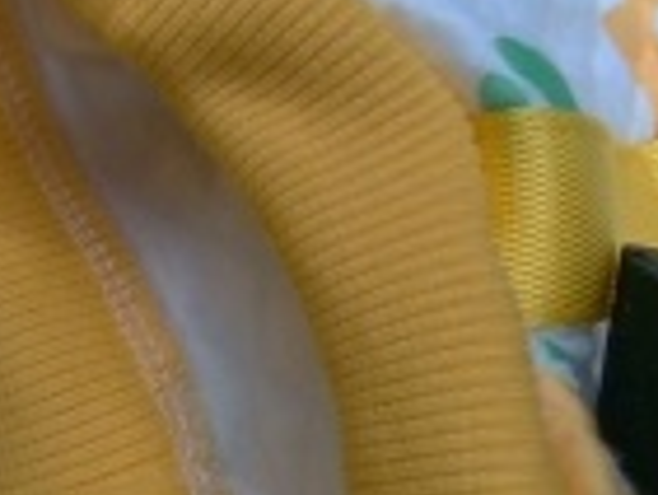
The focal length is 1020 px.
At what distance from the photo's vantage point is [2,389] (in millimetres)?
85

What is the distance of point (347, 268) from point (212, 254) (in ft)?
0.04

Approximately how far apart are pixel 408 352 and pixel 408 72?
0.082ft

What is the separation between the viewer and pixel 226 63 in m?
0.09

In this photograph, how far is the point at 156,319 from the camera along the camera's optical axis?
0.09m

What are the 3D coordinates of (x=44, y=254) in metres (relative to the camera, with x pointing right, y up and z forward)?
(-0.026, -0.001, 0.089)

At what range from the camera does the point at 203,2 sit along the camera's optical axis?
0.282ft

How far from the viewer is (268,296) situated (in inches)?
3.37

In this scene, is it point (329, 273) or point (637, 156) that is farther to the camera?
point (637, 156)

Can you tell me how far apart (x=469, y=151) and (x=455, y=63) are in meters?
0.01

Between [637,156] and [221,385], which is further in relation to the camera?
[637,156]

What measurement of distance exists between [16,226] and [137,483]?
2.5 cm

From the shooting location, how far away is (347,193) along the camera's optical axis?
84 mm

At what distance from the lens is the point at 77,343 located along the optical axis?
8.7cm

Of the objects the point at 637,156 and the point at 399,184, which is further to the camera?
the point at 637,156

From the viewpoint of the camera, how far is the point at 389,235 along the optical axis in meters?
0.08

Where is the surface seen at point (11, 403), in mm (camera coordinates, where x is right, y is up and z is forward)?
(-28, -14, 85)

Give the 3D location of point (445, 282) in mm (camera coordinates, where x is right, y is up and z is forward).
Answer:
(9, -3, 79)

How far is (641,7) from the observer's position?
0.14m

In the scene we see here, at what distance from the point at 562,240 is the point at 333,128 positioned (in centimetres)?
2.1

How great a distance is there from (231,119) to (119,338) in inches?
0.86
